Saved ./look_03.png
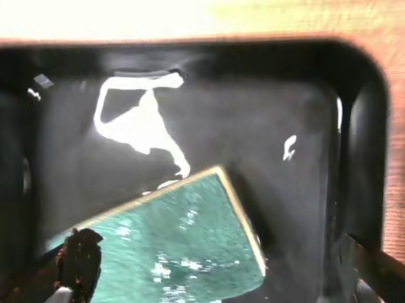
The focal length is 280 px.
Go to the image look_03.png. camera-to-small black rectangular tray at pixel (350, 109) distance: 131mm
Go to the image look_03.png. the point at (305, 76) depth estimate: 136mm
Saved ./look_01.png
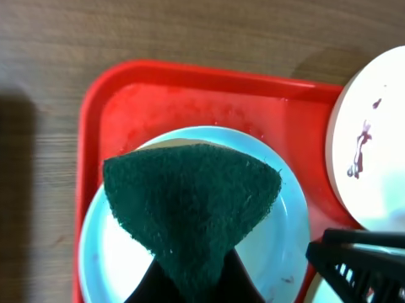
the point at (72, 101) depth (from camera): 201mm
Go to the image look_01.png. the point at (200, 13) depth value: 234mm
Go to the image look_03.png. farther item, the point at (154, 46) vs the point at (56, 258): The point at (154, 46)
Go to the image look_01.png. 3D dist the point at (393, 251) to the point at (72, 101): 257mm
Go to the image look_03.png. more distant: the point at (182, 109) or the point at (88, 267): The point at (182, 109)
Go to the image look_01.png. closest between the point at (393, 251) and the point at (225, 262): The point at (225, 262)
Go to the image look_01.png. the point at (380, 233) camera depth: 203mm
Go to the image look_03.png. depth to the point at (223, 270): 128mm
